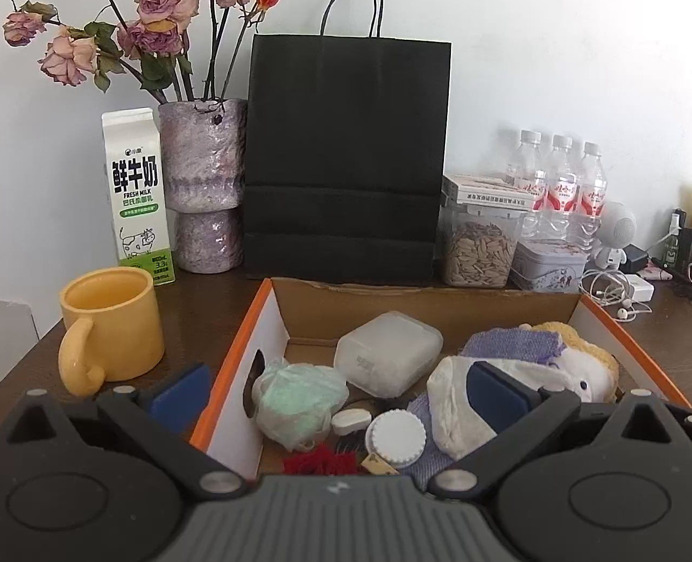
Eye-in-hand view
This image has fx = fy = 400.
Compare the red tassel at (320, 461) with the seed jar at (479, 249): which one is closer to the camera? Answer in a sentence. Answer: Of the two, the red tassel at (320, 461) and the seed jar at (479, 249), the one nearest the camera is the red tassel.
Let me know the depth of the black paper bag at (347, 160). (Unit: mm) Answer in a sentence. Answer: The black paper bag at (347, 160) sits 488 mm from the camera.
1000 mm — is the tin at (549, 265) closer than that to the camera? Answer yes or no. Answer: Yes
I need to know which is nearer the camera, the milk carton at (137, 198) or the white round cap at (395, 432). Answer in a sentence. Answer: Of the milk carton at (137, 198) and the white round cap at (395, 432), nearest the camera position is the white round cap.
